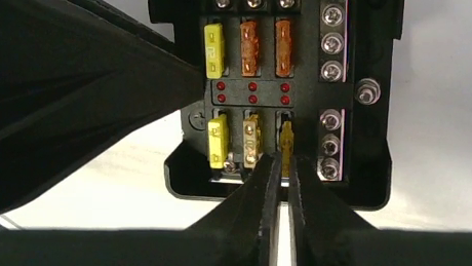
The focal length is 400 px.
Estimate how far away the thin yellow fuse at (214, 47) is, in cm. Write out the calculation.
Real size ≈ 2.0 cm
Endpoints: (214, 24), (214, 78)
Apparent size = 78 − 24 = 54 px
Distance from the camera = focal length × real size ÷ apparent size = 400 × 2.0 ÷ 54 = 14.8 cm
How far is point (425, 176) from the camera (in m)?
0.18
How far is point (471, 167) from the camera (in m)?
0.18
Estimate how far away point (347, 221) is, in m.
0.08
